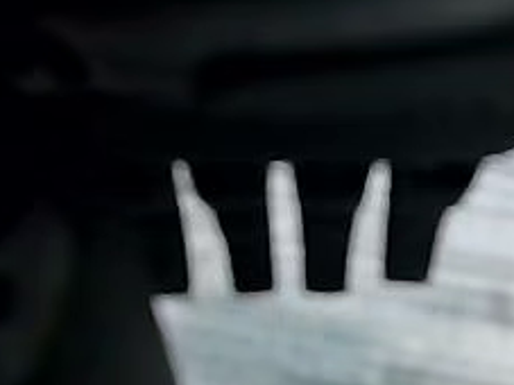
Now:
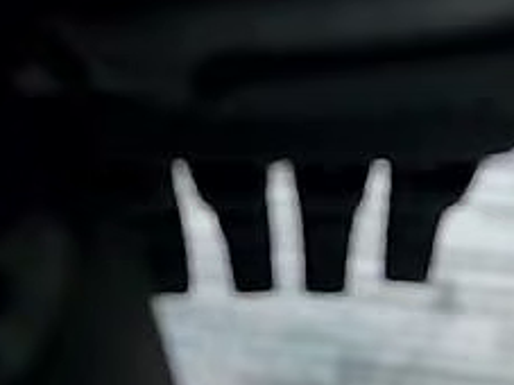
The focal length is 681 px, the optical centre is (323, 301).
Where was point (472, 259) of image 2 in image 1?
out of view
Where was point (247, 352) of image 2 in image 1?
[296, 349]
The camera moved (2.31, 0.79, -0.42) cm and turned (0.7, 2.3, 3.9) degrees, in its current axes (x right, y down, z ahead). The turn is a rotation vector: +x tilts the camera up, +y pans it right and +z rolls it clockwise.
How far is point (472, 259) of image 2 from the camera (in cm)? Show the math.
Match in image 1: out of view, so can't triangulate
Depth by eye ≈ 64.7 cm
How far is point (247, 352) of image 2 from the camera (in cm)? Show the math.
Match in image 1: (296, 349)
Lens distortion: small
Without the rotation = (296, 349) rotated by (-0.7, -2.3, -3.9) degrees = (272, 360)
Disparity in x = 272 - 247 = 25 px
Pixels from centre = 272 - 323 = -51 px
Depth = (focal length × move right - pixels from centre × move ahead) / disparity = (681 × 2.31 - (-51) × (-0.42)) / 25 = (1573.11 - 21.42) / 25 = 1551.69 / 25 = 62.1 cm
